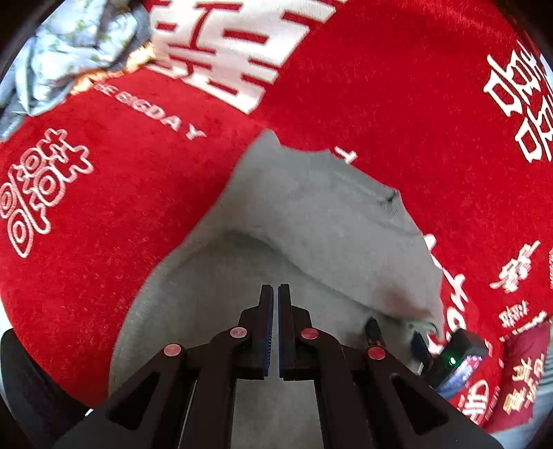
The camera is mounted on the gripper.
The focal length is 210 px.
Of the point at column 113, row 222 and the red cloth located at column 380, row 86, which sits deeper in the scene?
red cloth located at column 380, row 86
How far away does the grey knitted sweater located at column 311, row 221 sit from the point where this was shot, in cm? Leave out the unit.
27.8
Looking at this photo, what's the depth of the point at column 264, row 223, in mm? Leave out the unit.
251
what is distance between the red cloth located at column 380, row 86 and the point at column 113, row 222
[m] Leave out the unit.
0.407
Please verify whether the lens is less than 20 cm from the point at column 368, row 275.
no
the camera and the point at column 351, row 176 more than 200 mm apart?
yes
